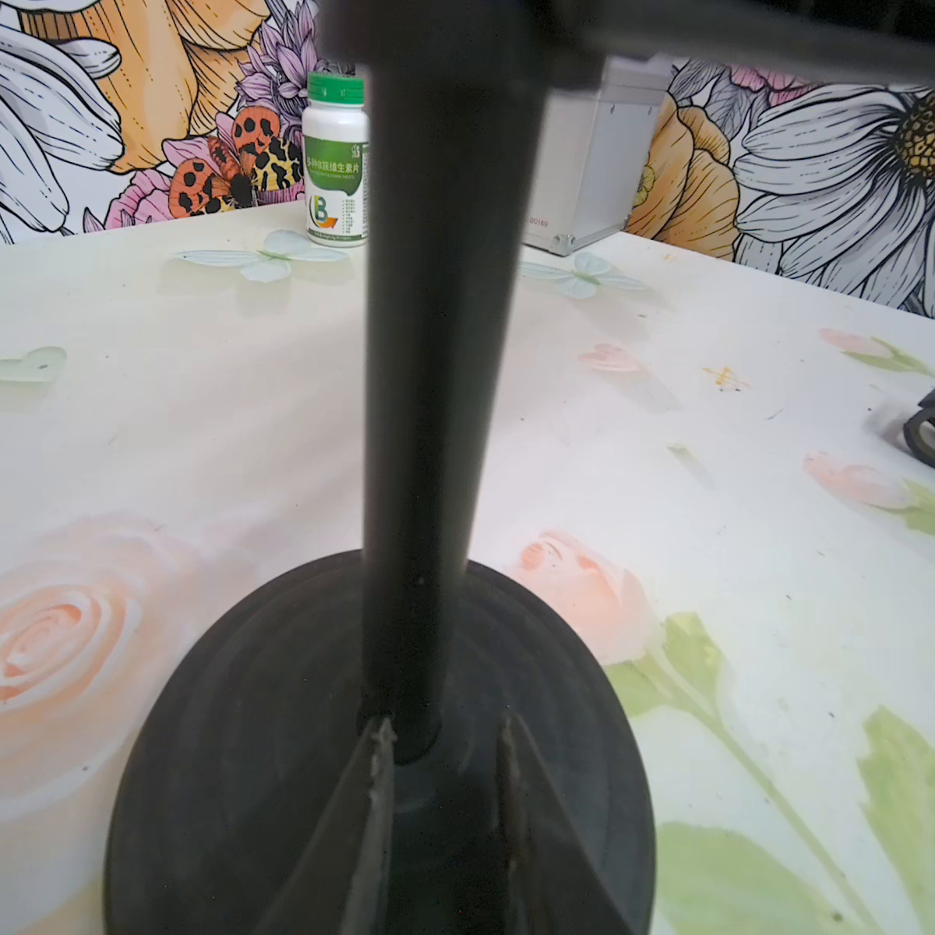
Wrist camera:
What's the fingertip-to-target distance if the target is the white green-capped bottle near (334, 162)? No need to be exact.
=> 40 centimeters.
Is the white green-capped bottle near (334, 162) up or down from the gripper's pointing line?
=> Up.
